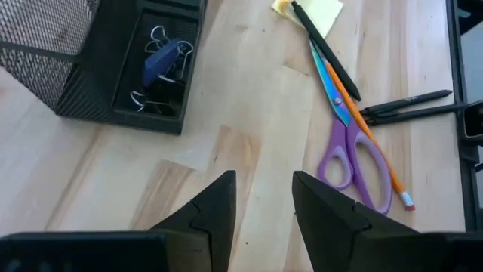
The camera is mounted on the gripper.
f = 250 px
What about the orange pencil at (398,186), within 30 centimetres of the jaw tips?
yep
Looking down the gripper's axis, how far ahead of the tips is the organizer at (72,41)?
About 15.9 centimetres along the axis.
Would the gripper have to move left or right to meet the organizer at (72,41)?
Confirmed: left.
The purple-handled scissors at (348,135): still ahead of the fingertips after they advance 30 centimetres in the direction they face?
nope
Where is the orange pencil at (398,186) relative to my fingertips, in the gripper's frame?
The hand-frame displacement from the fingertips to the orange pencil at (398,186) is 15.0 centimetres right, 7.8 centimetres down and 12.5 centimetres forward.
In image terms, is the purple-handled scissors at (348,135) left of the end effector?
nope
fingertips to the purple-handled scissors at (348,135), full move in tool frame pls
It's 9.9 centimetres right, 2.9 centimetres down and 14.5 centimetres forward in the gripper's frame.
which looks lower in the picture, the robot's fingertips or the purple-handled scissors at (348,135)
The robot's fingertips are lower in the picture.
